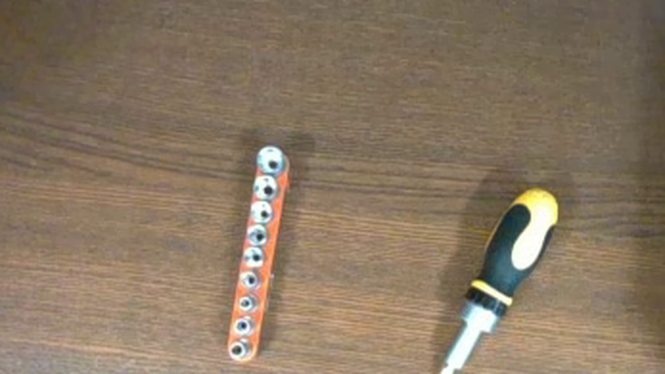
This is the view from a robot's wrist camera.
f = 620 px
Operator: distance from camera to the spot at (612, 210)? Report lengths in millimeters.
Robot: approximately 357 mm
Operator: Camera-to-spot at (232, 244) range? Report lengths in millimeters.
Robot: approximately 372 mm
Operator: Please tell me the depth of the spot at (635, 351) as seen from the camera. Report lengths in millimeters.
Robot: approximately 336 mm
